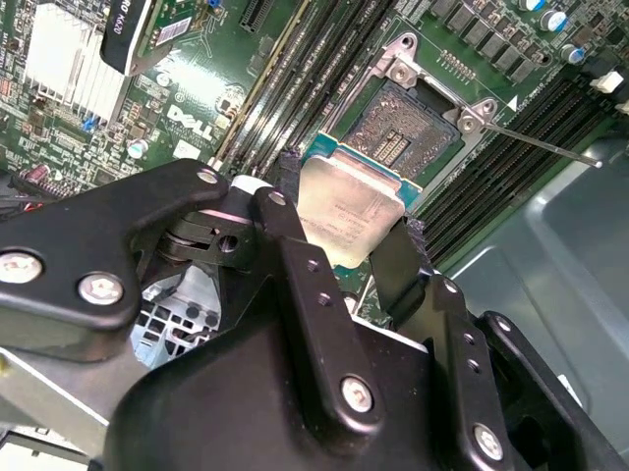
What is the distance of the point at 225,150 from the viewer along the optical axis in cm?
21.7

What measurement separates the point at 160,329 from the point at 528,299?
250mm

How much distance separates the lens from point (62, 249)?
6.3cm

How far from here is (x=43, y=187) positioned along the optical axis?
0.777ft

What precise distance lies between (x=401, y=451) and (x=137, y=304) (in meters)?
0.050

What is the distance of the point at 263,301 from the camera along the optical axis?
0.288 feet

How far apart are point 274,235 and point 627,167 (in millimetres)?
201

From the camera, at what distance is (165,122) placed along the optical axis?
0.706 feet

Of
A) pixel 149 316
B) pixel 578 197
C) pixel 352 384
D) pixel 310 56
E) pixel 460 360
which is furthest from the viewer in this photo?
pixel 149 316

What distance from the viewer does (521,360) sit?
0.100m

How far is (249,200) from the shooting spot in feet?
0.371

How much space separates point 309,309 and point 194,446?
0.030m

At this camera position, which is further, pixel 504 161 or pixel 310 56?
pixel 504 161

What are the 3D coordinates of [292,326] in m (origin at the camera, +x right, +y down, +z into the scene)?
(-0.004, 0.017, 0.073)

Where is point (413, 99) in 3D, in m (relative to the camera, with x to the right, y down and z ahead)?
(0.052, -0.069, 0.201)

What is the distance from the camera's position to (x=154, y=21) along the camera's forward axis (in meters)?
0.125

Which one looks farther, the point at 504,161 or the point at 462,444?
the point at 504,161

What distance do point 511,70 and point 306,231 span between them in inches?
5.29

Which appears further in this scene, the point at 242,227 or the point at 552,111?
the point at 552,111

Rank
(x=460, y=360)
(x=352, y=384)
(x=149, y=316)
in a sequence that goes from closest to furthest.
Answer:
(x=352, y=384) < (x=460, y=360) < (x=149, y=316)

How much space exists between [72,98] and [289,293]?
19.5cm

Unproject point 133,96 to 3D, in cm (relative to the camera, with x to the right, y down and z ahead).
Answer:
(-9.6, -7.3, 20.7)

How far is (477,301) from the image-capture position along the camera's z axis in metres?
0.235
